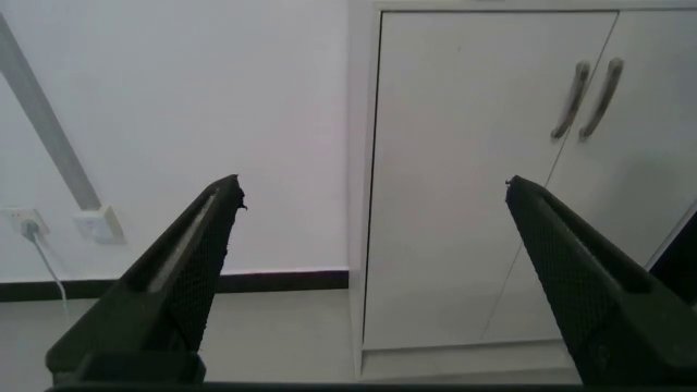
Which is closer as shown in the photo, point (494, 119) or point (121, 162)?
point (494, 119)

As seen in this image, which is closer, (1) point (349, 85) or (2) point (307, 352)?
(1) point (349, 85)

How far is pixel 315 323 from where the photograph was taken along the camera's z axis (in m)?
0.98

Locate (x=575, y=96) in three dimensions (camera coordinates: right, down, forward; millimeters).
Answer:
(294, -133, 451)

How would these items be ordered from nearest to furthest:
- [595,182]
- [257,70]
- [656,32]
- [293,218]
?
[656,32]
[595,182]
[257,70]
[293,218]

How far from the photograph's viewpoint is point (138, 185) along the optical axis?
0.83m

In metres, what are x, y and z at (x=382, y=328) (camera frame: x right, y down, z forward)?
(0.075, 0.269, 0.741)

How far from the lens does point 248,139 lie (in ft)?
2.59

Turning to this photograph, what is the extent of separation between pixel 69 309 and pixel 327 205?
0.80 meters

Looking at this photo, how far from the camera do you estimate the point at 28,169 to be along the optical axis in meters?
0.79

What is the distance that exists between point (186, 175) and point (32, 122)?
0.997 ft

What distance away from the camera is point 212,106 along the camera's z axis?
2.426ft

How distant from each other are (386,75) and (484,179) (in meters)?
0.23

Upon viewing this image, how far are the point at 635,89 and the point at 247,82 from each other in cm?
64.4

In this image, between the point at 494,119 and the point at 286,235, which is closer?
the point at 494,119

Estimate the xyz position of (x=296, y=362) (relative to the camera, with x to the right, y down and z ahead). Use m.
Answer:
(-0.130, 0.419, 0.912)

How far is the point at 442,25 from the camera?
392 mm

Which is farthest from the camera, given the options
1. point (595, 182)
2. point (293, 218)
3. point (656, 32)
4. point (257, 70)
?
point (293, 218)

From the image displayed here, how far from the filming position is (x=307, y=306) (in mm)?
1019

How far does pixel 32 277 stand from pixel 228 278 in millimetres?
534

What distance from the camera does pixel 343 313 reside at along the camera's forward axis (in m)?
1.01

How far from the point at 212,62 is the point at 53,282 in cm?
80.0

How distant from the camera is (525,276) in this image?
26.62 inches
